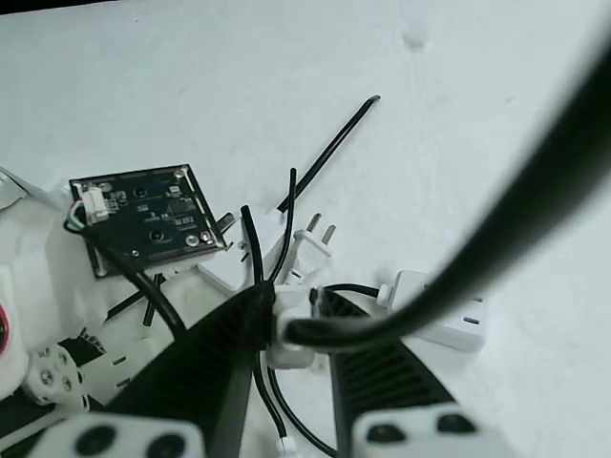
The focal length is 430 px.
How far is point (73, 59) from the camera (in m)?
0.367
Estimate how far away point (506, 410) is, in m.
0.203
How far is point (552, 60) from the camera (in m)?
0.306
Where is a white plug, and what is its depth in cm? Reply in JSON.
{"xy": [461, 329], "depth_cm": 20.6}
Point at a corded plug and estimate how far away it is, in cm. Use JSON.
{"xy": [312, 253], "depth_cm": 23.6}
